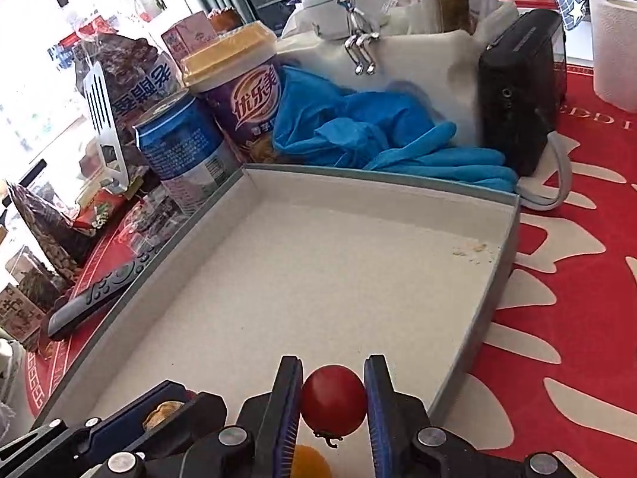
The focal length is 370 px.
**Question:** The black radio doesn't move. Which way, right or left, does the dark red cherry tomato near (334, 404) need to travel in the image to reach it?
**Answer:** Right

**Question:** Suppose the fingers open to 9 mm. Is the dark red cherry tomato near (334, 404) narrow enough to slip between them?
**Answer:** No

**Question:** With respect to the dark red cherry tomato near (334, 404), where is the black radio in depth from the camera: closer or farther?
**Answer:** Farther

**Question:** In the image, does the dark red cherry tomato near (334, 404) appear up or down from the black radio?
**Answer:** Down

